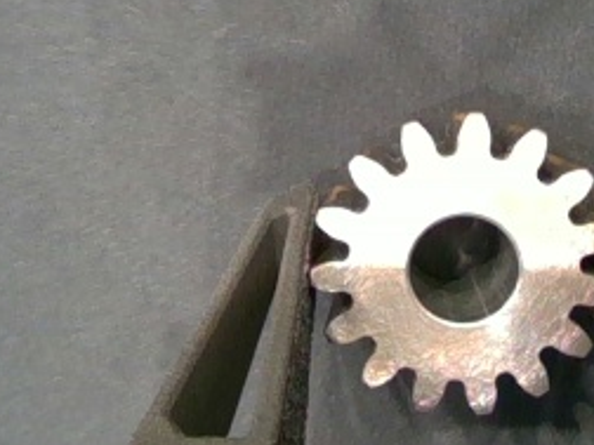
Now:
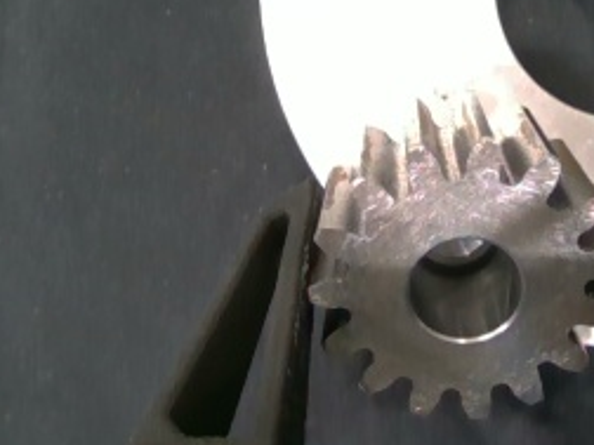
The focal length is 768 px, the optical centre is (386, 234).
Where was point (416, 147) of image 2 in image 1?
moved
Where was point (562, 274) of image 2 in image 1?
moved
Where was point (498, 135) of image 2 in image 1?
moved
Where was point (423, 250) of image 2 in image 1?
moved
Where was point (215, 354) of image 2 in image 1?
on the gripper
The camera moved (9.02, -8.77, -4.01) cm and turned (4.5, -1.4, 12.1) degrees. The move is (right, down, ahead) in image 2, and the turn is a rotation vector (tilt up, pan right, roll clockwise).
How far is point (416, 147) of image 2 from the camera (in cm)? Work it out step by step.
In image 1: it moved, so can't triangulate
Estimated depth ≈ 10.4 cm
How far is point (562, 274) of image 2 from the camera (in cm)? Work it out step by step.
In image 1: it moved, so can't triangulate
Estimated depth ≈ 10.1 cm
